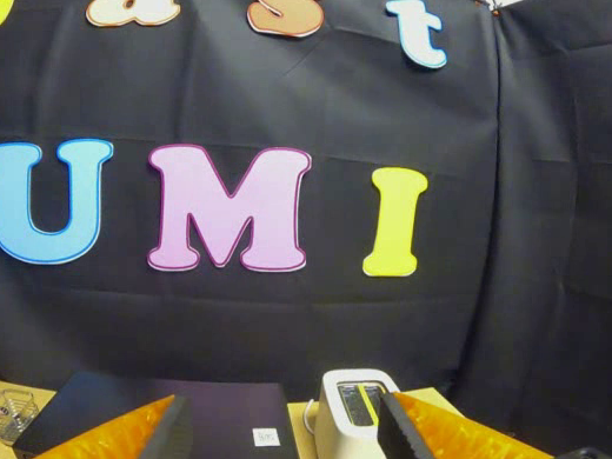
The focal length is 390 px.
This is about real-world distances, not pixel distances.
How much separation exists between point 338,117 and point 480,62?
0.613 meters

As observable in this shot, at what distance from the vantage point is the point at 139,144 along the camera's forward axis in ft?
2.588

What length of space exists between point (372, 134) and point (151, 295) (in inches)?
27.69

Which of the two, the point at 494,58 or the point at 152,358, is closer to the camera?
the point at 152,358

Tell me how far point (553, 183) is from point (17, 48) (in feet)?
4.973

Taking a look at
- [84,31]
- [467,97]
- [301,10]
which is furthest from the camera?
[467,97]

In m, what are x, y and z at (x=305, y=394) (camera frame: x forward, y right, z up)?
(0.932, 0.004, -0.499)

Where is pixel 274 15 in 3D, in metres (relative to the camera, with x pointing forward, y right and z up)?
(0.862, -0.070, 0.642)

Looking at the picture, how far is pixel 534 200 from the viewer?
1.020 m

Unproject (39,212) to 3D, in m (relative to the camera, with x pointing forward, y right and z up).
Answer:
(0.726, -0.602, 0.051)

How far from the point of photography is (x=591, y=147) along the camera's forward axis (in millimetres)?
849

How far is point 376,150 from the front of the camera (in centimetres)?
95.7

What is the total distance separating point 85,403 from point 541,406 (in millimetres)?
1164

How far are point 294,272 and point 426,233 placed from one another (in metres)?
0.384

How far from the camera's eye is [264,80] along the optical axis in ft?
2.824

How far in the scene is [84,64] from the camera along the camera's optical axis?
28.56 inches

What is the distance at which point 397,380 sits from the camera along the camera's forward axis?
1019 millimetres

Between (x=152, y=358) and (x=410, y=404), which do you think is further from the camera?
(x=152, y=358)

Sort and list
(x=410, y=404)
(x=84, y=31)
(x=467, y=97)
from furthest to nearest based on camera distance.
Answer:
1. (x=467, y=97)
2. (x=84, y=31)
3. (x=410, y=404)

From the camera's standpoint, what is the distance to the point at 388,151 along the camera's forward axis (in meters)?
0.970

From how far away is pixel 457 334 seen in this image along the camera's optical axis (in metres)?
1.078

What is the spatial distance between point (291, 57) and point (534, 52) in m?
0.829

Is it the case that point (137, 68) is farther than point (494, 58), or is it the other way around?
point (494, 58)
